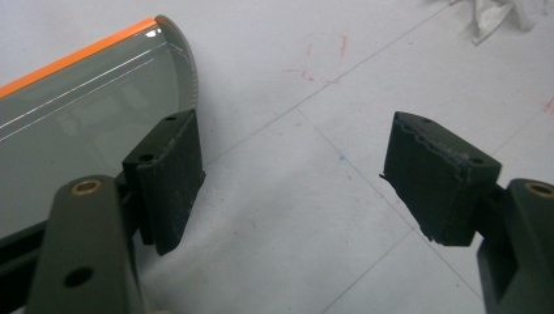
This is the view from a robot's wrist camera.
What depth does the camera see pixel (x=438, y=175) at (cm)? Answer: 8.3
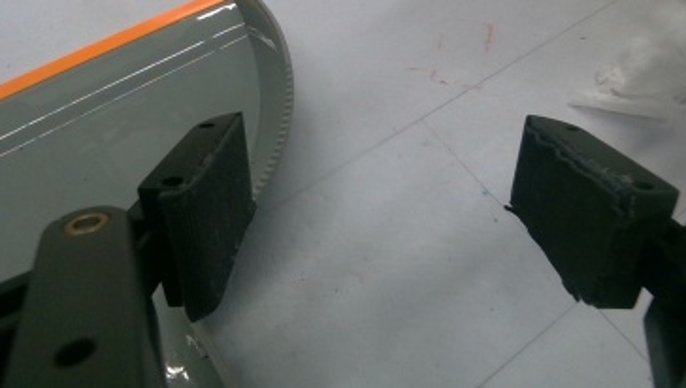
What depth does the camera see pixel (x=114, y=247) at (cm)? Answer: 7.0
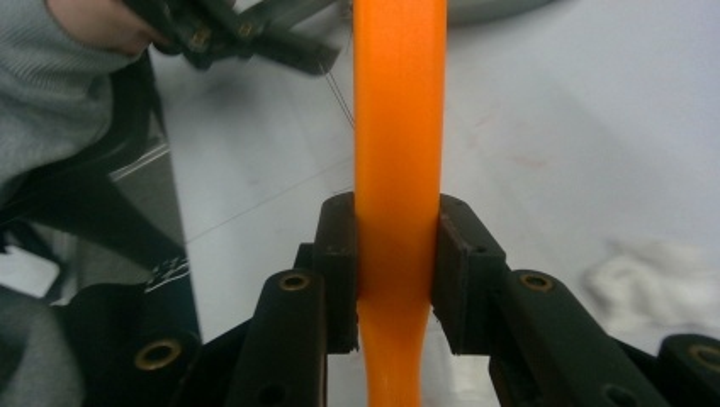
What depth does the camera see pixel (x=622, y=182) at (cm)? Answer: 19.1
